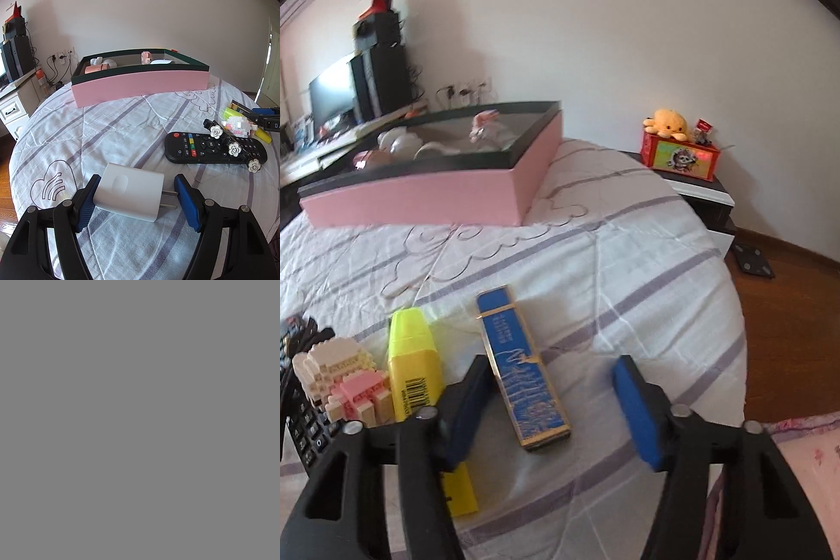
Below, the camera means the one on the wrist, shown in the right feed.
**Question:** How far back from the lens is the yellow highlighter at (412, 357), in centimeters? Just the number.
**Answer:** 10.1

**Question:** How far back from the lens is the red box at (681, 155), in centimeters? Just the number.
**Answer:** 96.0

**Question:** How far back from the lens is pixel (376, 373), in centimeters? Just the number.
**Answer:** 9.6

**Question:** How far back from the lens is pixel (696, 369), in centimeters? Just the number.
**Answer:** 11.4

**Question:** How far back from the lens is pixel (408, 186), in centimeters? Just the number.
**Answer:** 17.7

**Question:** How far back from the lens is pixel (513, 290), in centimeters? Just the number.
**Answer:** 14.9

